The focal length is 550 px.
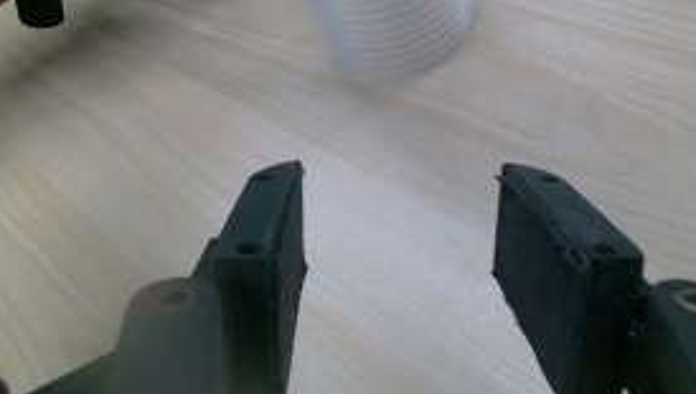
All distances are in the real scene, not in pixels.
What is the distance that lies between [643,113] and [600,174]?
30 mm

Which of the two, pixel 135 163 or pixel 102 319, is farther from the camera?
pixel 135 163

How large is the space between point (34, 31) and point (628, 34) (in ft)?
1.132

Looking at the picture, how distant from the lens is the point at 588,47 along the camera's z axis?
212 mm

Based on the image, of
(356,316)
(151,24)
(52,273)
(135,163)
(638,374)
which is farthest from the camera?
(151,24)

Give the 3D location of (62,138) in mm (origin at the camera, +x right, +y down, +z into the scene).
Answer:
(-145, -30, 280)

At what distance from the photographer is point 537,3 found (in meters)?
0.233

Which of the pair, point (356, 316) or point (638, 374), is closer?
point (638, 374)

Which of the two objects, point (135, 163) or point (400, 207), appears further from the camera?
point (135, 163)

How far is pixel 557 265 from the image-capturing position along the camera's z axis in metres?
0.079

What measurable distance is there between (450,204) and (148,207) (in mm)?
128

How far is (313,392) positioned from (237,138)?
11.7cm

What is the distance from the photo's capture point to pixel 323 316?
185 mm

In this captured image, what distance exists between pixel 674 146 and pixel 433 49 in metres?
0.095

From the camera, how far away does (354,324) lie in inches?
7.11

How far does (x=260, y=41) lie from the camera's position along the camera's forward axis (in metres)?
0.275

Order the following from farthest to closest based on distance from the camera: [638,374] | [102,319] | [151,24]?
[151,24], [102,319], [638,374]

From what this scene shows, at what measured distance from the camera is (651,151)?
0.596 feet

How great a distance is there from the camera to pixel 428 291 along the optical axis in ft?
0.588

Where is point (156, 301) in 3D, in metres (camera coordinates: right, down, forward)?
(-0.024, 0.013, 0.070)

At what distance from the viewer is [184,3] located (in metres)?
0.316

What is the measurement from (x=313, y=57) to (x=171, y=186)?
87 millimetres

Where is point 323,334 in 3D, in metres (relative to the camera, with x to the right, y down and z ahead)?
(-0.008, 0.044, 0.182)
